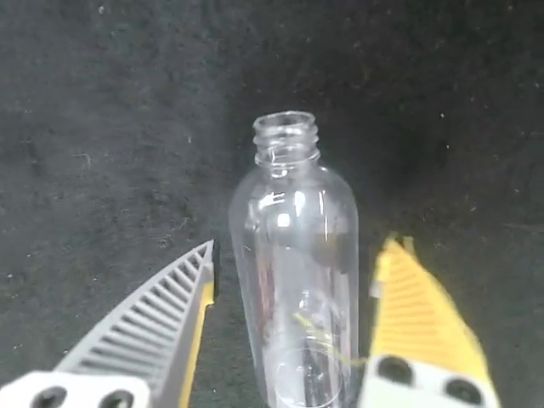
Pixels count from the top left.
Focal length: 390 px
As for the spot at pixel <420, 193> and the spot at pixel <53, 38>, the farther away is the spot at pixel <420, 193>.
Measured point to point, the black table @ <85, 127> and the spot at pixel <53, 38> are 3.0 cm apart.
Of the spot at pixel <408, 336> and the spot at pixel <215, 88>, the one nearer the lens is the spot at pixel <408, 336>.
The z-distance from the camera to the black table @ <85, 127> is 13.6 cm.
